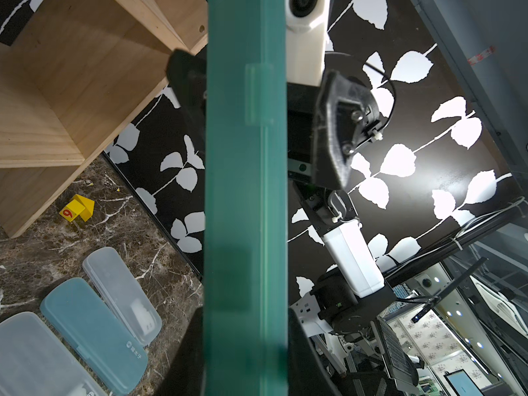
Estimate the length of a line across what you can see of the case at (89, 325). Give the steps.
True size ≈ 21.9 cm
Opposite edges: (55, 288), (139, 381)
Size in the image = √((139 - 55)² + (381 - 288)²) = 125 px
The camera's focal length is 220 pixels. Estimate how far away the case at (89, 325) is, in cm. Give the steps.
Depth = focal length · true size / size in the image = 220 · 21.9 / 125 = 38.5 cm
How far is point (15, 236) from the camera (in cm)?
39.0
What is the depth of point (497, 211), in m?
0.654
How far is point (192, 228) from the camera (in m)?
0.808
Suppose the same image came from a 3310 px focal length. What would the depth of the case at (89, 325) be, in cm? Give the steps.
Depth = focal length · true size / size in the image = 3310 · 21.9 / 125 = 579.9 cm
